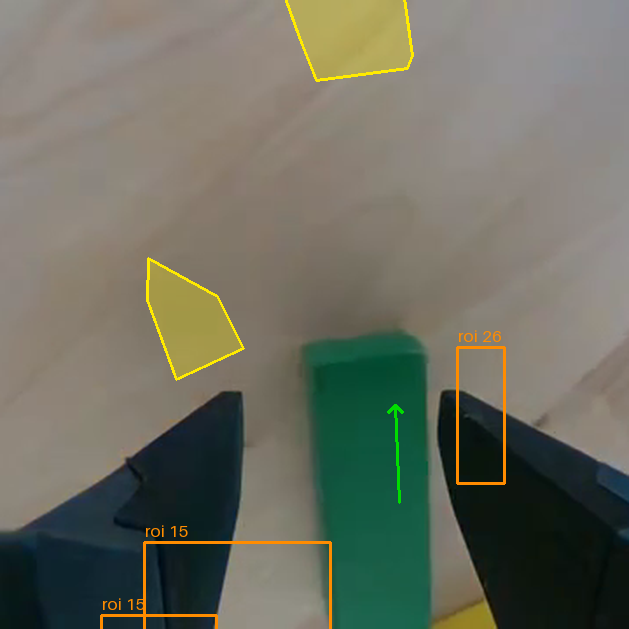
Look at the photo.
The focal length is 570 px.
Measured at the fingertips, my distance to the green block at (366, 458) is 0.9 in.
